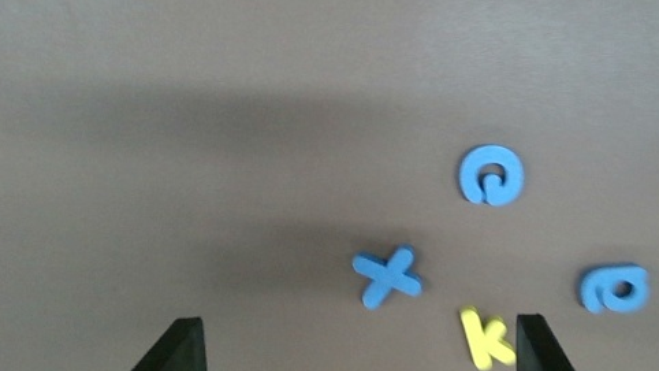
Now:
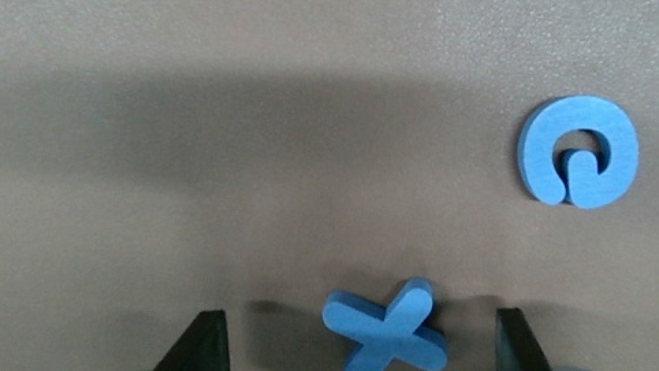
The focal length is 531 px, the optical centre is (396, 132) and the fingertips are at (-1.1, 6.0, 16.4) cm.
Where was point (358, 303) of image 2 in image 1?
[372, 257]
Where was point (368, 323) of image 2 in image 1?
[378, 268]
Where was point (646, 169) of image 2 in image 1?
[528, 184]
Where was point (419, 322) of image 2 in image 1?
[405, 267]
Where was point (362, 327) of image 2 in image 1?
[375, 271]
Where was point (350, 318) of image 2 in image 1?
[368, 265]
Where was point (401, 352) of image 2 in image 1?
[396, 284]
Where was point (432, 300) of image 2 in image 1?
[413, 255]
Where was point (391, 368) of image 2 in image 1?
[391, 293]
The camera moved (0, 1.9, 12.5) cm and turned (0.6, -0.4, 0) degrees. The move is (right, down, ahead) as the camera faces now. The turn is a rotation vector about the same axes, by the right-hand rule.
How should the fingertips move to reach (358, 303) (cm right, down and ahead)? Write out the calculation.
In image 1: (372, 257)
Lens distortion: small
Without the rotation = (372, 257) rotated by (-0.6, 0.4, 0) degrees = (376, 263)
Shift in y = 263 - 303 = -40 px
Pixels from centre = 263 - 132 = 131 px
Depth = (focal length * move down - pixels from centre * move ahead) / shift = (531 * 1.9 - 131 * 12.5) / (-40) = (1008.9 - 1637.5) / (-40) = -628.6 / (-40) = 15.7 cm
Right of the camera = (x - centre x) * depth / focal length = (358 - 396) * 15.7 / 531 = -1.1 cm
Down from the camera = (y - centre y) * depth / focal length = (303 - 132) * 15.7 / 531 = 5.1 cm
Offset = (right, down, depth) - fingertips = (-1.1, 5.1, 15.7) - (-1.1, 6.0, 16.4) = (0.0, -0.9, -0.7) cm
Between the fingers? yes
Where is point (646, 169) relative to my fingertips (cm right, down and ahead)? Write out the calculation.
In image 1: (528, 184)
Lens distortion: small
Without the rotation = (528, 184) rotated by (-0.6, 0.4, 0) degrees = (532, 190)
Shift in x = 532 - 646 = -114 px
Pixels from centre = 532 - 396 = 136 px
Depth = (focal length * move right - pixels from centre * move ahead) / shift = (531 * 0 - 136 * 12.5) / (-114) = (0 - 1700) / (-114) = -1700 / (-114) = 14.9 cm
Right of the camera = (x - centre x) * depth / focal length = (646 - 396) * 14.9 / 531 = 7.0 cm
Down from the camera = (y - centre y) * depth / focal length = (169 - 132) * 14.9 / 531 = 1.0 cm
Offset = (right, down, depth) - fingertips = (7.0, 1.0, 14.9) - (-1.1, 6.0, 16.4) = (8.1, -5.0, -1.5) cm
Between the fingers? no
